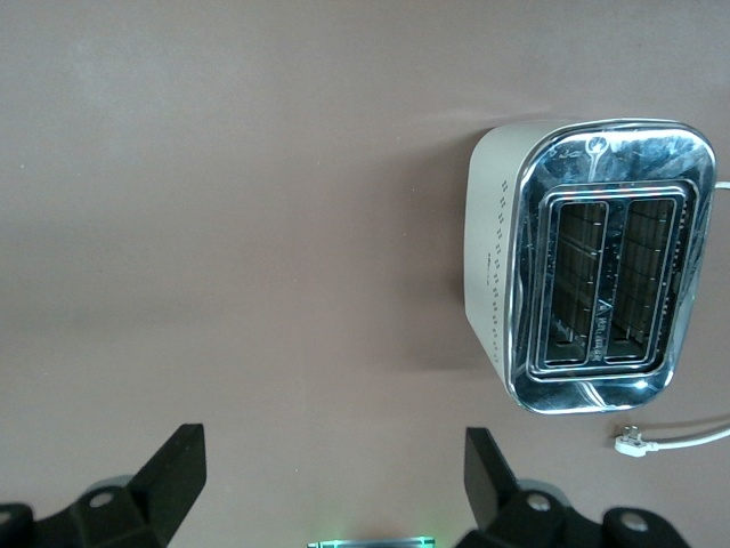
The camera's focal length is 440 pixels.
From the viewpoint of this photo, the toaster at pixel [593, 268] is 351 millimeters away.
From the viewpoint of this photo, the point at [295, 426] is 599 millimeters away.
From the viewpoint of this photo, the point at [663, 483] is 652 millimeters away.
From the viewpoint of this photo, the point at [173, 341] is 552 millimeters away.
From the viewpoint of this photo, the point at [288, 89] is 460 millimeters away.
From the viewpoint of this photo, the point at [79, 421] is 587 millimeters away.
